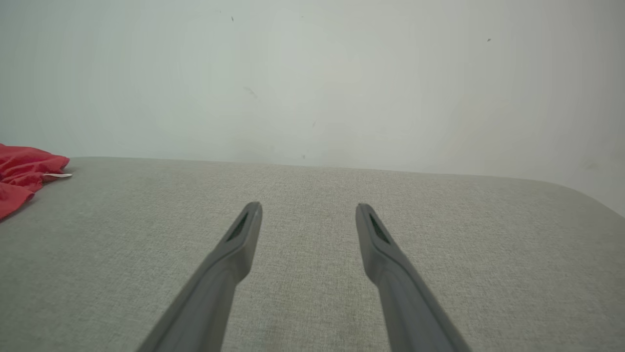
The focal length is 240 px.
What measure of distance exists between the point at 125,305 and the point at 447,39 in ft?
2.134

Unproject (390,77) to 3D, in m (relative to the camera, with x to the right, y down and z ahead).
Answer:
(0.181, -0.220, 0.540)

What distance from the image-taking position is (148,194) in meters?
0.313

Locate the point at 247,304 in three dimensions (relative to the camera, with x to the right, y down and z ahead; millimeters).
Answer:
(-47, 97, 178)

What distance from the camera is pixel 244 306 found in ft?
0.580

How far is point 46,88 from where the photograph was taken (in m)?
0.685

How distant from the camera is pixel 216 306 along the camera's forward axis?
0.227 ft

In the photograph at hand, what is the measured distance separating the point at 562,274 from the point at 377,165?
1.509ft

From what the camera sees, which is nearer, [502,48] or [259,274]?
[259,274]

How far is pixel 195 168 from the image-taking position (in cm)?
39.0

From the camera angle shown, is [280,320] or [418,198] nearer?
[280,320]

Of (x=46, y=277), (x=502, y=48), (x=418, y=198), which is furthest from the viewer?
(x=502, y=48)

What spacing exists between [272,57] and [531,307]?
23.39 inches

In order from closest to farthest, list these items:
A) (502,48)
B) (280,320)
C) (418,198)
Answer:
(280,320), (418,198), (502,48)

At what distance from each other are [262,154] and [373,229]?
61.9 centimetres

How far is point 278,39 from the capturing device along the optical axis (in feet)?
1.764

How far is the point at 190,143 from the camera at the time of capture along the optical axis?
2.295 ft

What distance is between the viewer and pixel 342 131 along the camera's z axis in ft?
2.023

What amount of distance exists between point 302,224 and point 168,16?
606 millimetres

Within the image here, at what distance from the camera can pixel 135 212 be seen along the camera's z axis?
0.279 metres

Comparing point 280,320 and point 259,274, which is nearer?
point 280,320

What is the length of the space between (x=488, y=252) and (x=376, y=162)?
1.422ft

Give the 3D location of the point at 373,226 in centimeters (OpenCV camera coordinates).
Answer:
(2.3, 1.9, 9.0)
